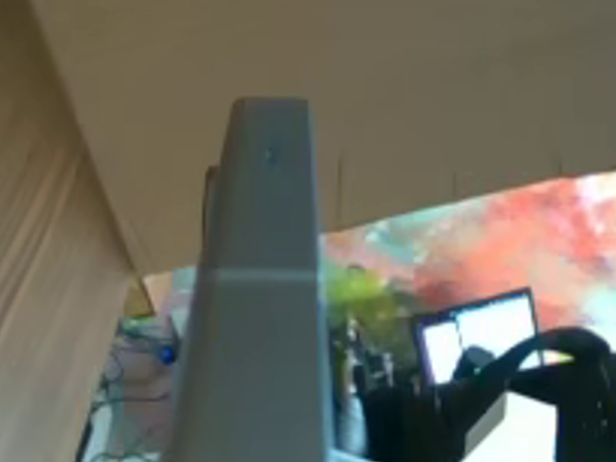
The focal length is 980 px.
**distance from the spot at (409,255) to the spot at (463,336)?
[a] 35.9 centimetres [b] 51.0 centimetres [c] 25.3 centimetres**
c

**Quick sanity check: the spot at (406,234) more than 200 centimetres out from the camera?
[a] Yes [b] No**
a

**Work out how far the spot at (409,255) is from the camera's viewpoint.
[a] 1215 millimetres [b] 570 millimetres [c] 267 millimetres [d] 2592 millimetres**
d

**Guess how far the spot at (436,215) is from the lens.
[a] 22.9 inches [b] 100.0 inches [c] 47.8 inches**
b

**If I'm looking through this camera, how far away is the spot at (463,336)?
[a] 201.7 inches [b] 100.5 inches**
b

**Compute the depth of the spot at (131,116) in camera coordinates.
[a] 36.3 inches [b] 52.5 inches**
a

